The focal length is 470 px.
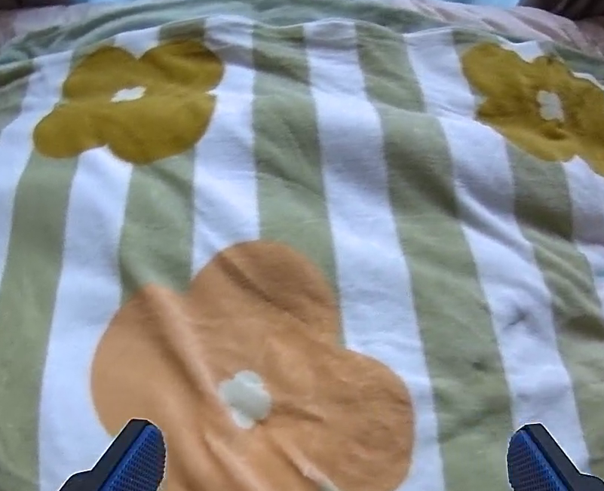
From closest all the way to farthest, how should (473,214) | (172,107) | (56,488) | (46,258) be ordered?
(56,488) < (46,258) < (473,214) < (172,107)

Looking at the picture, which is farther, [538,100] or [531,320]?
[538,100]

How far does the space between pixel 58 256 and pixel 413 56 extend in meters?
0.530

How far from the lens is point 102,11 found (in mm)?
690

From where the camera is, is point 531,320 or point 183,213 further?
point 183,213

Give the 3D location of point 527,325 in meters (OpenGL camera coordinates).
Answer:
(0.216, -0.073, -0.405)

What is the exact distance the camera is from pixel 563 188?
0.468 meters

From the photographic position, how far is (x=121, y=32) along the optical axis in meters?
0.647

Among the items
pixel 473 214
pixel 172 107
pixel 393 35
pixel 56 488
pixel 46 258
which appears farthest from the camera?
pixel 393 35

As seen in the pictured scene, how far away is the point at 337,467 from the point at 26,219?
15.84 inches

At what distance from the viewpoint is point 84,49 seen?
0.634 m

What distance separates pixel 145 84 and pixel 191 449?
47.3cm

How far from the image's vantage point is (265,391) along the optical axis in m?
0.373

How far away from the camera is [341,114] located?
51.2cm

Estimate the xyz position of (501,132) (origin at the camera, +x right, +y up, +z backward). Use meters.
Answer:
(0.233, 0.141, -0.509)

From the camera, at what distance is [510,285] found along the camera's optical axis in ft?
1.395

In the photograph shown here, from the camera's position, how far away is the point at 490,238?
46.3cm

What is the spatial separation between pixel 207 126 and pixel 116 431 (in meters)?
0.336

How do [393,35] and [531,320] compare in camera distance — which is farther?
[393,35]

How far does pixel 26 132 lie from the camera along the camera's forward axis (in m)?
0.528

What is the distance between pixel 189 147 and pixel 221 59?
0.186 m

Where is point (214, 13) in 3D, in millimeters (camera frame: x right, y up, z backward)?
(-137, 358, -643)

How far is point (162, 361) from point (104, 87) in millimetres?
416
